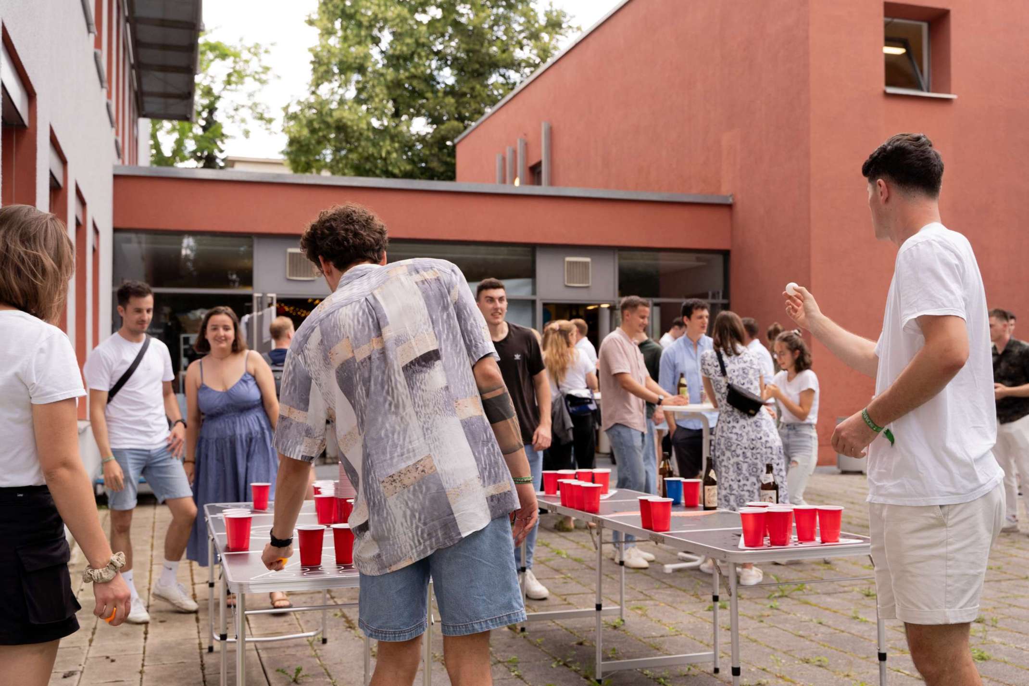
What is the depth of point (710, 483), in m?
5.090
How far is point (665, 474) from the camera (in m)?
6.684
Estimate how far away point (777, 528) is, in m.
3.834
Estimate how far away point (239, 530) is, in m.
3.758
